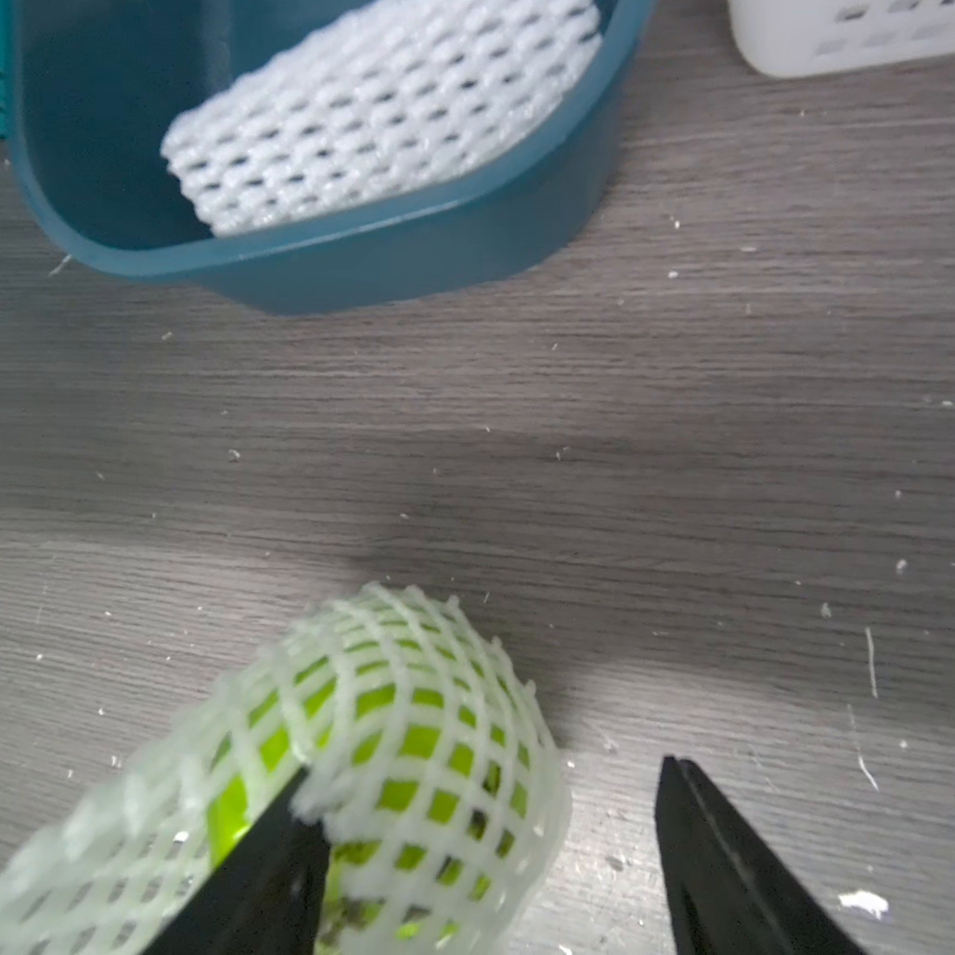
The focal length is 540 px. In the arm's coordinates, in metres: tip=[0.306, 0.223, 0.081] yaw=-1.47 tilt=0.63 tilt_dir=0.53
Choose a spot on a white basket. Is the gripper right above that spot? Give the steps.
White basket: pixel (800, 30)
Where the gripper would land: (573, 687)
Offset right in the image: about 0.059 m
Offset up in the image: about 0.152 m
Image right, in the arm's axes = (cos(yaw), sin(yaw)) = (cos(-1.47), sin(-1.47)) = (0.101, -0.995)
Image up, in the arm's axes = (-sin(yaw), cos(yaw)) = (0.995, 0.101)
Move = offset right * image right + offset up * image up = 0.059 * (0.101, -0.995) + 0.152 * (0.995, 0.101) = (0.157, -0.043) m
Target = tip + move = (0.306, 0.223) + (0.157, -0.043) = (0.463, 0.180) m
Length of the move = sqrt(0.157^2 + (-0.043)^2) = 0.163 m
Lined up (within 0.02 m)? 0.163 >= 0.02, so no
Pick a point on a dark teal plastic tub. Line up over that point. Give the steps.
Dark teal plastic tub: pixel (123, 56)
Where the gripper would land: (573, 687)
Offset right in the image: about -0.127 m
Offset up in the image: about 0.174 m
Image right, in the arm's axes = (cos(yaw), sin(yaw)) = (cos(-1.47), sin(-1.47)) = (0.101, -0.995)
Image up, in the arm's axes = (-sin(yaw), cos(yaw)) = (0.995, 0.101)
Move = offset right * image right + offset up * image up = -0.127 * (0.101, -0.995) + 0.174 * (0.995, 0.101) = (0.160, 0.144) m
Target = tip + move = (0.306, 0.223) + (0.160, 0.144) = (0.466, 0.367) m
Length of the move = sqrt(0.160^2 + 0.144^2) = 0.215 m
Lined up before moving (within 0.02 m)? 0.215 >= 0.02, so no
